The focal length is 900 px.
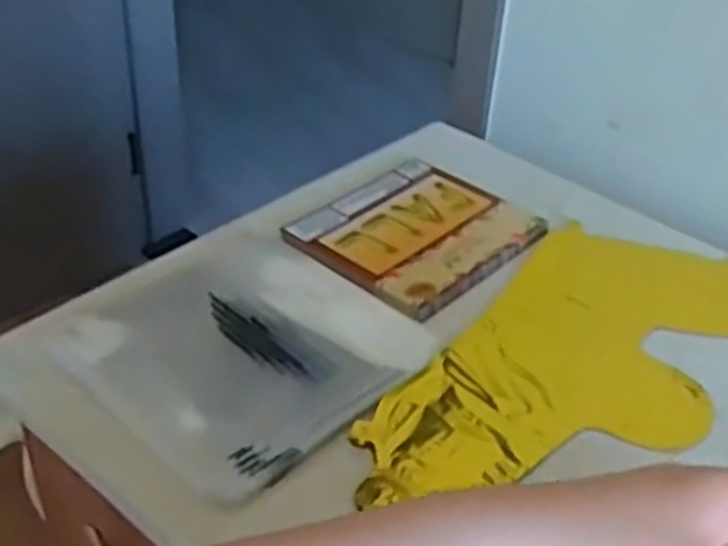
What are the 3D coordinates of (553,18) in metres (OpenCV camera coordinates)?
(0.229, -0.307, 1.079)

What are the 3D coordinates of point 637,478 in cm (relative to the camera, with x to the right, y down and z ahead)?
(11.8, 8.9, 38.4)

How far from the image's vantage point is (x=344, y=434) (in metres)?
0.625

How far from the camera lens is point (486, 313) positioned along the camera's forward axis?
0.749 metres

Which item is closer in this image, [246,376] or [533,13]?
[246,376]

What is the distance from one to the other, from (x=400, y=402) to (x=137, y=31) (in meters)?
1.403

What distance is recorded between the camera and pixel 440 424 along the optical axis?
645 mm

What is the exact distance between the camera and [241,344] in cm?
67.7

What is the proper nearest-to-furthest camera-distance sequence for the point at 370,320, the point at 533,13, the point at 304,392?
the point at 304,392, the point at 370,320, the point at 533,13

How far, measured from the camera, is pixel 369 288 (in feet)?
2.472

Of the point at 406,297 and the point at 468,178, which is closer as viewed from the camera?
the point at 406,297

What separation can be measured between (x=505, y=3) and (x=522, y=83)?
0.336 ft

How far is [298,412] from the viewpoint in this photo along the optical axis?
625 millimetres

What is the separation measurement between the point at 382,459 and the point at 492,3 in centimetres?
69.6

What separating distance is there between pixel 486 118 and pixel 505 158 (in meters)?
0.309

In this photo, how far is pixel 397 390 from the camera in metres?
0.656

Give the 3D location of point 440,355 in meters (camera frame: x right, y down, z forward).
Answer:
(0.059, 0.064, 0.700)

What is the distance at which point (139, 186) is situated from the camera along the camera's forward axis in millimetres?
2028

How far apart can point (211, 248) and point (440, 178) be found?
0.255m

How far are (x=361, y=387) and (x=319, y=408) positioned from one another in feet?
0.122

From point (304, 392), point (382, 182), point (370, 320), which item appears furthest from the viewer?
point (382, 182)

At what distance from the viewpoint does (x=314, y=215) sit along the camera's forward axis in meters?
0.835
